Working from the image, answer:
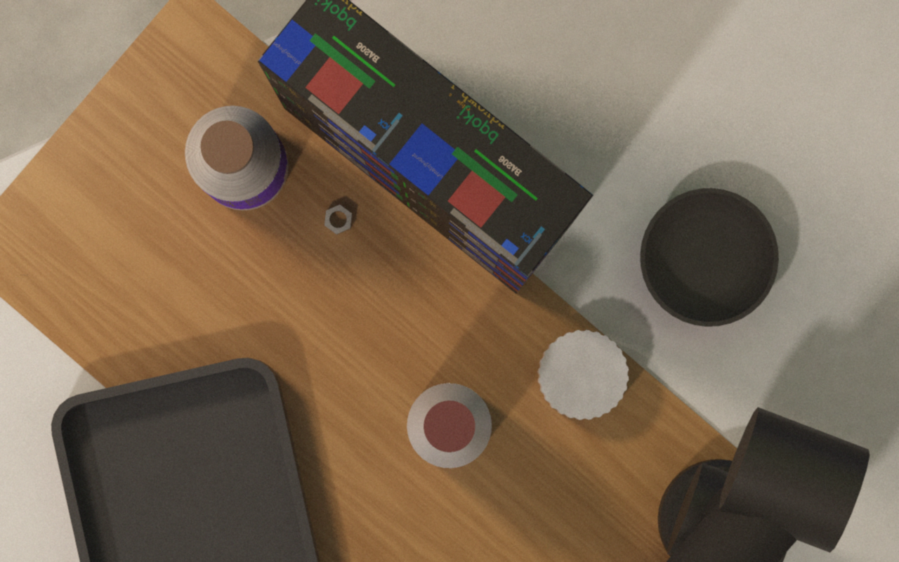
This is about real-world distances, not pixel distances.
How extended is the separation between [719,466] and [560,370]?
11.3 centimetres

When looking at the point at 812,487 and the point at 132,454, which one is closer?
the point at 812,487

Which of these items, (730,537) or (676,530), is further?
(676,530)

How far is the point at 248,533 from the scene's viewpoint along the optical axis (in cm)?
210.2

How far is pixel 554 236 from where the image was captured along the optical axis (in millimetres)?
1803

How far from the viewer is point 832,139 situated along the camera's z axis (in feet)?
6.943

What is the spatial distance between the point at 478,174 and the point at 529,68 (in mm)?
324

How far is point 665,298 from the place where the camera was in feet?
6.872

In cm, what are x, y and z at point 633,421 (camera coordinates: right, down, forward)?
(11.5, 8.7, 210.7)

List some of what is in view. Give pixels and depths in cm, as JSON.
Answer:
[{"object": "box", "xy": [422, 138], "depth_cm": 180.5}, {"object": "bowl", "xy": [709, 257], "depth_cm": 211.0}]

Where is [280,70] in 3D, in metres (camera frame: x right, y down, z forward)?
(-0.090, -0.112, 1.806)

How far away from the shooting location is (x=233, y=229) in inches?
83.11

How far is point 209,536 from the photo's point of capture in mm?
2102

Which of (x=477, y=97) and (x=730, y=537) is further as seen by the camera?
(x=477, y=97)

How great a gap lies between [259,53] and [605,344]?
0.283 meters

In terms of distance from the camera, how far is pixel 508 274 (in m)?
1.943

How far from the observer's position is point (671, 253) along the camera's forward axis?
2.109 metres

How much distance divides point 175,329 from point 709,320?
331 millimetres
